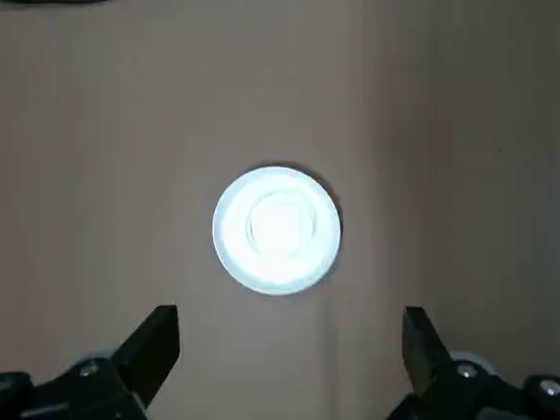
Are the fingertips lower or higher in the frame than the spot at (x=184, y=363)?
higher
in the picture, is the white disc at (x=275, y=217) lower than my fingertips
no
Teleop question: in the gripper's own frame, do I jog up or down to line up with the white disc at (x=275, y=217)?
down
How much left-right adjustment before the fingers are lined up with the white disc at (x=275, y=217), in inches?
2.1 to the left
